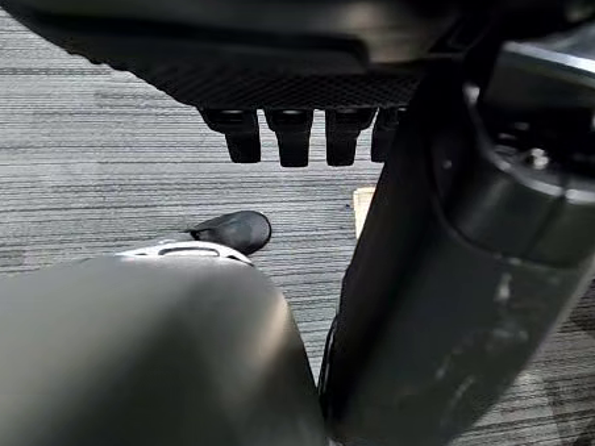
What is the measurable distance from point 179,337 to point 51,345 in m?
0.022

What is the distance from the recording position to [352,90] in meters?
0.070

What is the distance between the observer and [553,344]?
68.2 centimetres

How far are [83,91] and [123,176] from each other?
0.139 m

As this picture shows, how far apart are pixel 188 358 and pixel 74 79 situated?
65.8 centimetres

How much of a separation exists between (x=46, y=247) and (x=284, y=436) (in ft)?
2.057

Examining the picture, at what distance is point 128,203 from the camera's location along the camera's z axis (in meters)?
0.604

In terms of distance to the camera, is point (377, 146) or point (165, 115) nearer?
point (377, 146)

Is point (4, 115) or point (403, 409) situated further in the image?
point (4, 115)

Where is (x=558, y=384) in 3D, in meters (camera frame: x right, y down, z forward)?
(0.463, 0.287, 0.679)

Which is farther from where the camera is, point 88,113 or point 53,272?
point 88,113

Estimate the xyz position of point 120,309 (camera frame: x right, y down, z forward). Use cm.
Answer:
(-3.6, 1.8, 8.5)

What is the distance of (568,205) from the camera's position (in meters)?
0.040

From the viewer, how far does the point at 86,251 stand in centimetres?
59.5

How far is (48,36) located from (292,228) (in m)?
0.568

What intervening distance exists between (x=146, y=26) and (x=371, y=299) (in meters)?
0.049

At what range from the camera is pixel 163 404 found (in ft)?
0.234

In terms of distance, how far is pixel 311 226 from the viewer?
2.061 ft

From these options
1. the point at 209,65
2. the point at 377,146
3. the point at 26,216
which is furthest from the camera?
the point at 26,216

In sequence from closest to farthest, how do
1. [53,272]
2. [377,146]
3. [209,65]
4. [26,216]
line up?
[209,65], [53,272], [377,146], [26,216]

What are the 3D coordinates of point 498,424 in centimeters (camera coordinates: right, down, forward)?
(34.3, 34.3, 66.0)

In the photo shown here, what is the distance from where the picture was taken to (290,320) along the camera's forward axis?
0.098 metres

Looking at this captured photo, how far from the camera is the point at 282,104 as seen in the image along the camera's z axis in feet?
0.269
